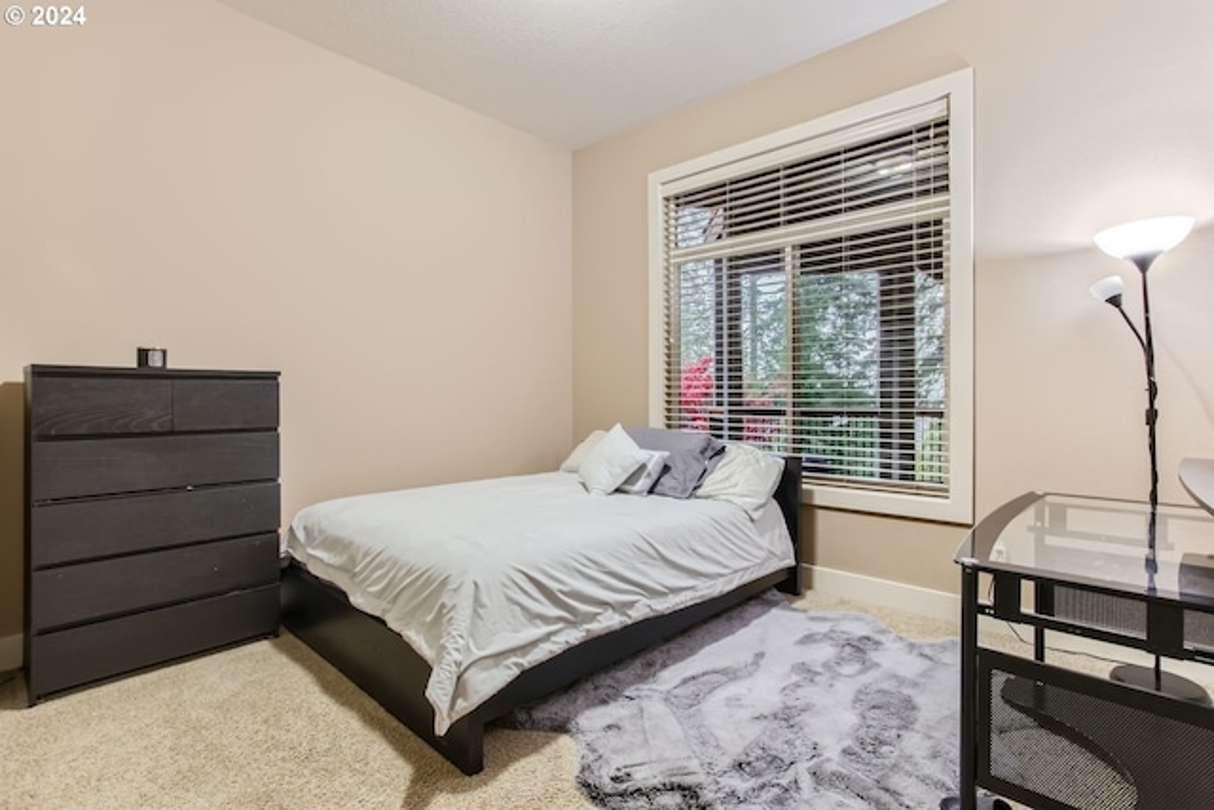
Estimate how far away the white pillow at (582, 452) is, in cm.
358.2
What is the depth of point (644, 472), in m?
2.982
